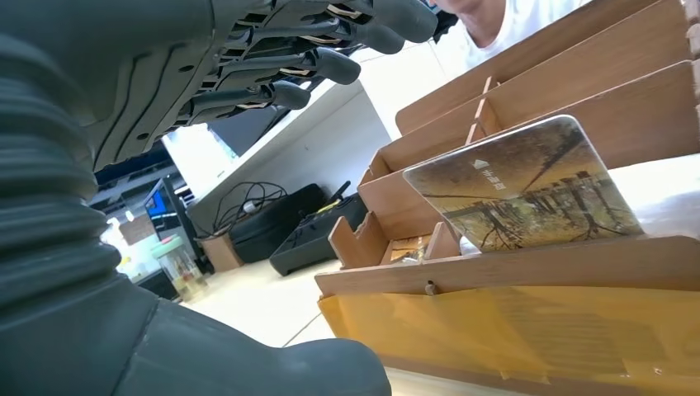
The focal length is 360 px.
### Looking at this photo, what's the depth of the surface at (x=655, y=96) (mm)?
130

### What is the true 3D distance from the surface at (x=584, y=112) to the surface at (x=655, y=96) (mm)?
22

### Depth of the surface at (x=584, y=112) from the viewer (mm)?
146

